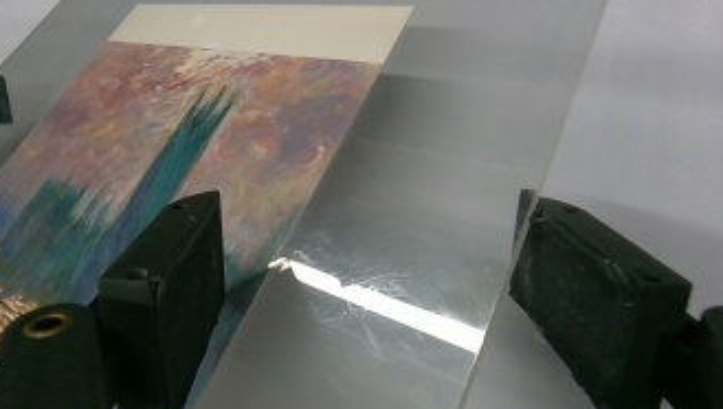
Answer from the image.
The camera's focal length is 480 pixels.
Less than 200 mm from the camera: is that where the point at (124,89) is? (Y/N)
Y

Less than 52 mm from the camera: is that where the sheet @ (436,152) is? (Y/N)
N

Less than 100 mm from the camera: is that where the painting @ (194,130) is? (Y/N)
N

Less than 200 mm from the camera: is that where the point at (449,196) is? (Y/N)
Y

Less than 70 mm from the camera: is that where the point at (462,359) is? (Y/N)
N

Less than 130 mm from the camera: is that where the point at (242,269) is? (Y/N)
Y

